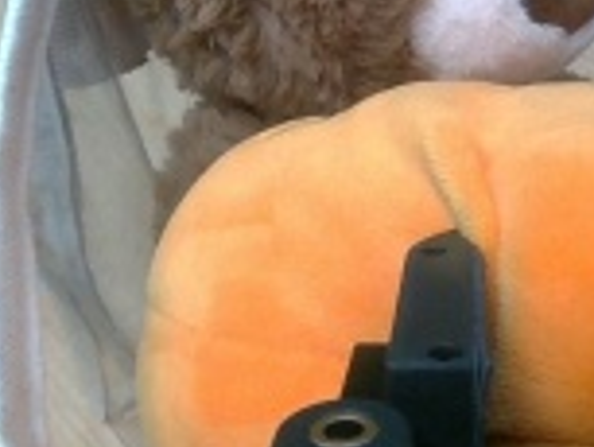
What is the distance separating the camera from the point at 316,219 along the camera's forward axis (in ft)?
0.400

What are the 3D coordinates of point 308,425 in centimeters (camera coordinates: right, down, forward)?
(0.1, 1.7, 7.1)

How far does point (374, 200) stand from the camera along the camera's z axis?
0.118 meters

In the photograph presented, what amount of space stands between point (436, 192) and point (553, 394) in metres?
0.033

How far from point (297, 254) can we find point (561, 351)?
1.63 inches

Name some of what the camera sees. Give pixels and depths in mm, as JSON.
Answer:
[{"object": "orange plush", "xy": [541, 309], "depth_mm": 98}]

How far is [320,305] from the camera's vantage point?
0.117 meters

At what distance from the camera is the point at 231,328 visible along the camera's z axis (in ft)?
0.393

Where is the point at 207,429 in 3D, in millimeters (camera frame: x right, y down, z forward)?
(-11, 27, 116)

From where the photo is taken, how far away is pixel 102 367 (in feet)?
1.141

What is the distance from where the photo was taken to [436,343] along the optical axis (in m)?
0.077

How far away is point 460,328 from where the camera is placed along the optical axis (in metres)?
0.080

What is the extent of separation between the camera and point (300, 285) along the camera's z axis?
0.119 meters
